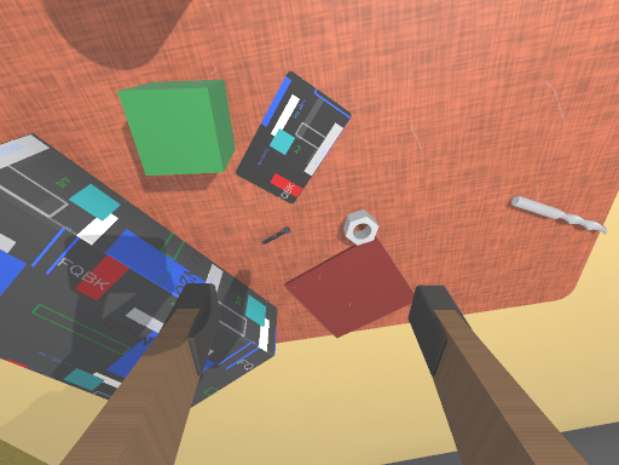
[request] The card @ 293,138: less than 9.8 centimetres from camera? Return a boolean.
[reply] False
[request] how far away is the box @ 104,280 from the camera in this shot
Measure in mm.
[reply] Approx. 210 millimetres
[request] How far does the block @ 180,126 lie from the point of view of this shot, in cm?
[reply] Approx. 16.8 centimetres
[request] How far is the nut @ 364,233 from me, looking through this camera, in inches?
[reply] Approx. 10.4 inches
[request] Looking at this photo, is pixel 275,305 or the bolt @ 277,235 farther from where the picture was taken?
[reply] Pixel 275,305
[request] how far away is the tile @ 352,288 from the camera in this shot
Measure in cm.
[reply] Approx. 30.4 centimetres
